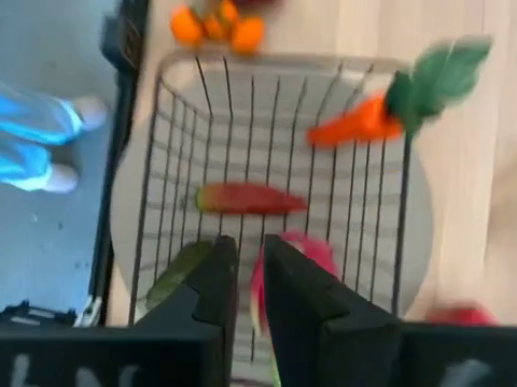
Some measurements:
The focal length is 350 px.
- How far apart are the jaw tips and the red pepper located at (251,199)? Report lengths in meters.
= 0.288
